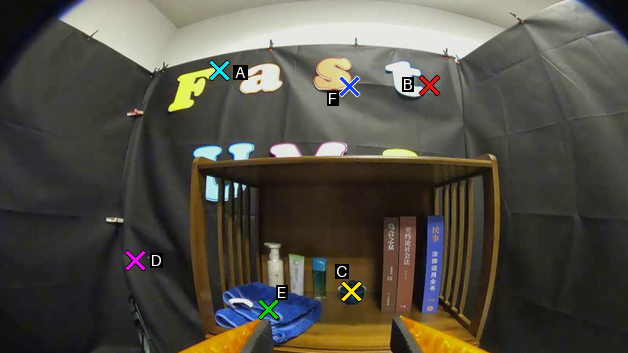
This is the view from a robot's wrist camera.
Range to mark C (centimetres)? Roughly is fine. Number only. 56
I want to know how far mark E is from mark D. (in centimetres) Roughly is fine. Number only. 111
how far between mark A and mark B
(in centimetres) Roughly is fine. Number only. 130
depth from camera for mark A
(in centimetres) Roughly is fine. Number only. 144
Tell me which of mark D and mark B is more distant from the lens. mark B
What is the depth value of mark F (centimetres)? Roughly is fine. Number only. 136
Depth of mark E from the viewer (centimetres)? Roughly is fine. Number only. 42
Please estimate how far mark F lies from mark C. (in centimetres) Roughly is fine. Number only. 122
